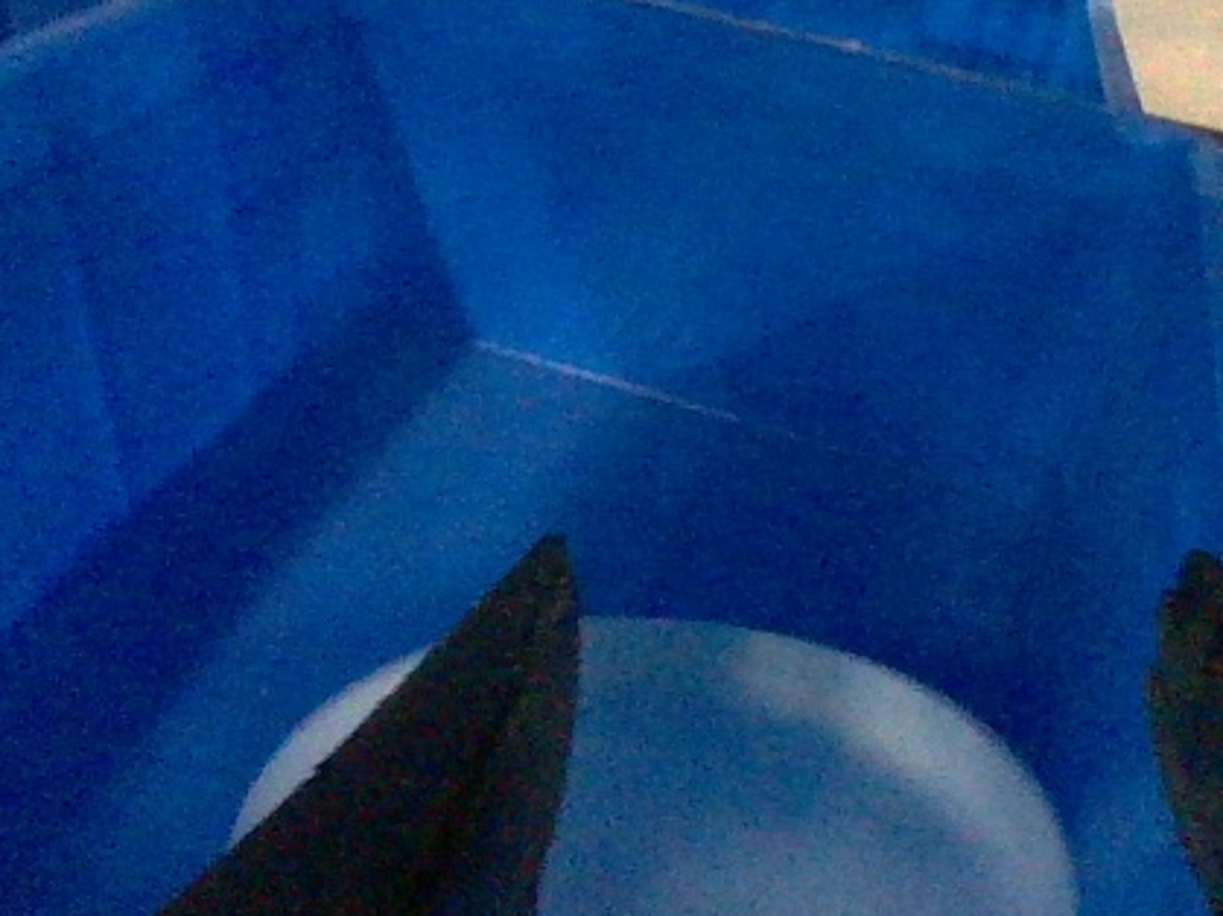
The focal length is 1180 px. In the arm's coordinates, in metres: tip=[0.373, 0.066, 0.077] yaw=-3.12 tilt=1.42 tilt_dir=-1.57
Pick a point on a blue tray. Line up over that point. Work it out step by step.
Blue tray: at (786, 517)
Going straight down, the gripper lands: below the picture
Gap right in the picture ~ 0.023 m
Gap up in the picture ~ 0.225 m
Picture right, in the arm's axes = (cos(yaw), sin(yaw)) = (cos(-3.12), sin(-3.12)) = (-1.000, -0.022)
Picture up, in the arm's axes = (-sin(yaw), cos(yaw)) = (0.022, -1.000)
Move = gap right * picture right + gap up * picture up = 0.023 * (-1.000, -0.022) + 0.225 * (0.022, -1.000) = (-0.018, -0.226) m
Target = tip + move = (0.373, 0.066) + (-0.018, -0.226) = (0.355, -0.160) m
Length of the move = sqrt((-0.018)**2 + (-0.226)**2) = 0.227 m
Lined up before moving (within 0.02 m)? 0.227 >= 0.02, so no
